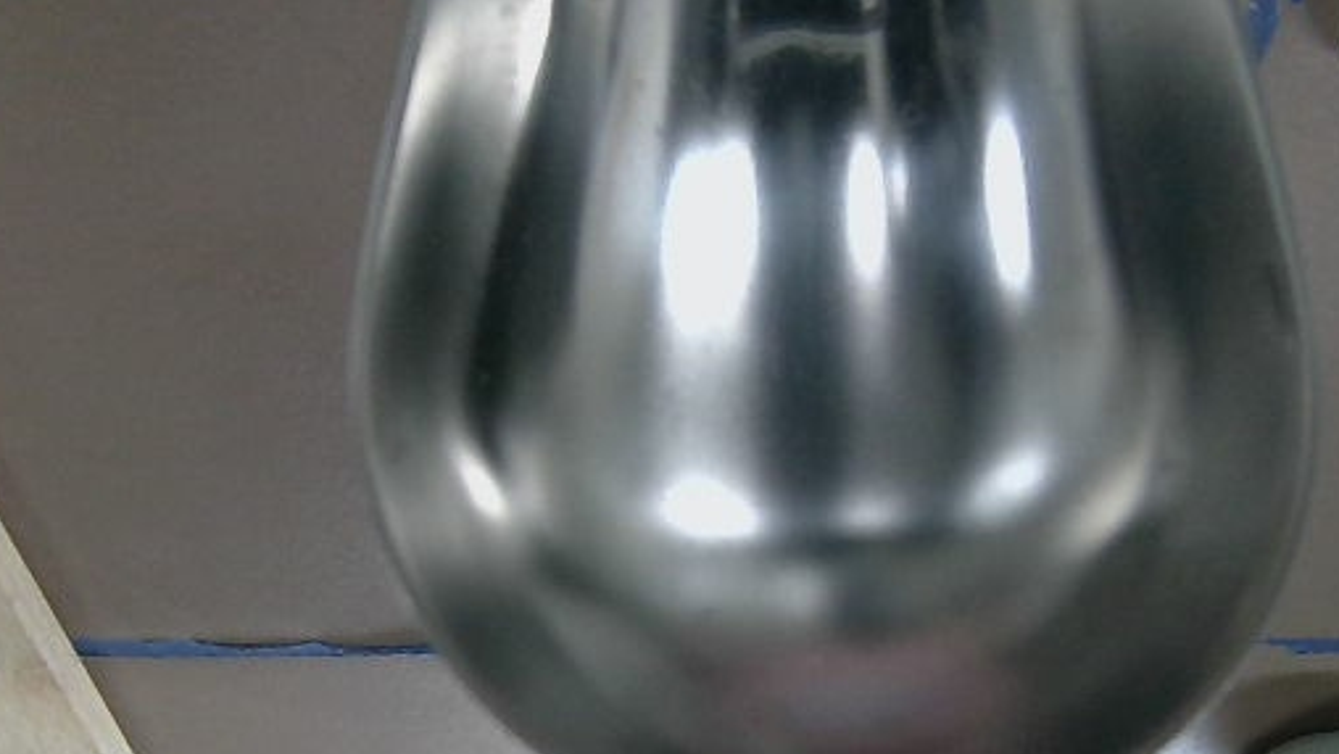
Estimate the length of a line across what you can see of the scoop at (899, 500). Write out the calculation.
True size ≈ 10.9 cm
Endpoints: (378, 500), (1303, 500)
Size in the image = 1303 − 378 = 925 px
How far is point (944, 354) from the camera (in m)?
0.118
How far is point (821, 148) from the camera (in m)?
0.119
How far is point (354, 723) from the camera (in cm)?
47.7
